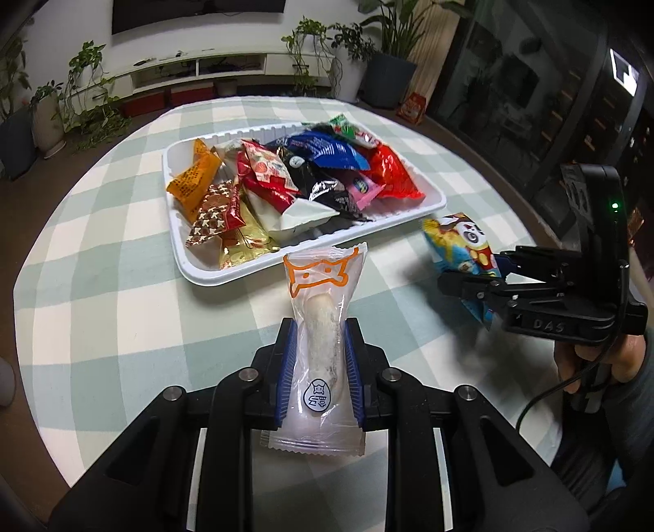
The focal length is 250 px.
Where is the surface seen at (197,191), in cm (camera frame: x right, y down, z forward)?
(-10.5, -6.1, 19.4)

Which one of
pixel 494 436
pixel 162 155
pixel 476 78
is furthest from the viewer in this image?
pixel 476 78

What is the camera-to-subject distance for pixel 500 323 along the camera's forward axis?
211mm

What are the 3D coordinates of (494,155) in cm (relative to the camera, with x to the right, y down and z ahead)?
(193.7, -117.8, 211.6)

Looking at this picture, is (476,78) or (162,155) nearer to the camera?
(162,155)

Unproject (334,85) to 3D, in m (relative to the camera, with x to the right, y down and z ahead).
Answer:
(0.142, -1.566, 1.842)

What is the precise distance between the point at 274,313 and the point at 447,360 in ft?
0.482

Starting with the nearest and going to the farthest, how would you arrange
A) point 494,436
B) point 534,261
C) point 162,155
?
1. point 494,436
2. point 534,261
3. point 162,155

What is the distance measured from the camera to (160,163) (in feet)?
0.861

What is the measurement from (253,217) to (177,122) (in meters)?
0.284

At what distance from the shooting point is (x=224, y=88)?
155.9 centimetres

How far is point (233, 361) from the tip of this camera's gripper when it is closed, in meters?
0.070

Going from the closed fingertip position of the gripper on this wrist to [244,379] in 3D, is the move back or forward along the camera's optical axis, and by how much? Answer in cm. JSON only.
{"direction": "back", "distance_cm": 5.7}

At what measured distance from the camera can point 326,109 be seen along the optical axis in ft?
1.437

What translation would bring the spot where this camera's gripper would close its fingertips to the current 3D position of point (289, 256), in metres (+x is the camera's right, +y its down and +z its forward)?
(-0.016, -0.038, 0.007)

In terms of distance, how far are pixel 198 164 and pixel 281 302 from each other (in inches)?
5.98

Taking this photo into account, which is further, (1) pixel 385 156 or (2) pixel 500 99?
(2) pixel 500 99

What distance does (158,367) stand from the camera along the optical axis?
138 millimetres

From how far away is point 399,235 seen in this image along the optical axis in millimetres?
255

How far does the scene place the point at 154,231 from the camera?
0.664ft

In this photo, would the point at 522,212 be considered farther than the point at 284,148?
Yes

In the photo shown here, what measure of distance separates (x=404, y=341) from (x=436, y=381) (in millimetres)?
44

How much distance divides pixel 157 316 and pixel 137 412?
2.96 inches

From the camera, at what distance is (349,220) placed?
22.0 cm

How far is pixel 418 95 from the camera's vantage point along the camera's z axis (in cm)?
188.4

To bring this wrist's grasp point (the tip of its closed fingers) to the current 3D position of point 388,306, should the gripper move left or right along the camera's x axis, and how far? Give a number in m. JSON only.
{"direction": "right", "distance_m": 0.058}
